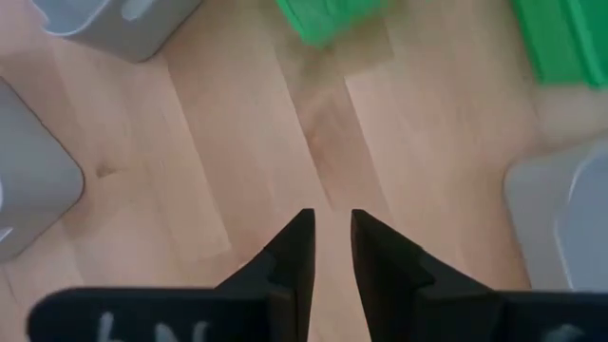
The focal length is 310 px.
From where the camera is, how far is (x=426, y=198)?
0.268 metres

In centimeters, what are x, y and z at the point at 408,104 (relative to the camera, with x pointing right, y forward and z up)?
(8.9, 26.7, 5.9)

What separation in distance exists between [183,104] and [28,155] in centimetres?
12.4

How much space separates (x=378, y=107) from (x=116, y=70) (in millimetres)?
238

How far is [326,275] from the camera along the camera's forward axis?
27.4cm

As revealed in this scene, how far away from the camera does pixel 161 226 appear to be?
0.279 metres

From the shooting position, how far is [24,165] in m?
0.226

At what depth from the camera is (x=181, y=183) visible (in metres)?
0.277

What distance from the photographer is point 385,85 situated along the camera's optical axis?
0.267m

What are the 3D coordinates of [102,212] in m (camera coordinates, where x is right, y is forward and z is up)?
(-0.188, 0.281, -0.037)

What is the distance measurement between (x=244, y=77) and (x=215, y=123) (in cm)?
4.9

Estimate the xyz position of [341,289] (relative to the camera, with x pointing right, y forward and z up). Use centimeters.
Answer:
(3.2, 27.4, -10.4)

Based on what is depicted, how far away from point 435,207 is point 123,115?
0.292 meters

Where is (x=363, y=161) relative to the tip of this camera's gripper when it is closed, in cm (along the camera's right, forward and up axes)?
(4.0, 16.1, 2.8)

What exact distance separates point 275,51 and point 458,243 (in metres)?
0.233

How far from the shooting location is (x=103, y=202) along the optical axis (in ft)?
0.921

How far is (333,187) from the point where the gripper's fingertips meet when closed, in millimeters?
163

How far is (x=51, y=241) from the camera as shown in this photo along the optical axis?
11.19 inches

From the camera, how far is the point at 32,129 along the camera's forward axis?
266 millimetres

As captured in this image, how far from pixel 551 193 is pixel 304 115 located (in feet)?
0.676

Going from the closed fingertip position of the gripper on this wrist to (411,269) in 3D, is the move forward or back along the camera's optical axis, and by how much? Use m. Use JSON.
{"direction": "back", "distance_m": 0.046}

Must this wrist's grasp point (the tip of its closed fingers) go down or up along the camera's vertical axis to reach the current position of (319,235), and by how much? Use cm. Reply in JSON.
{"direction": "down", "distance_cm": 3.7}
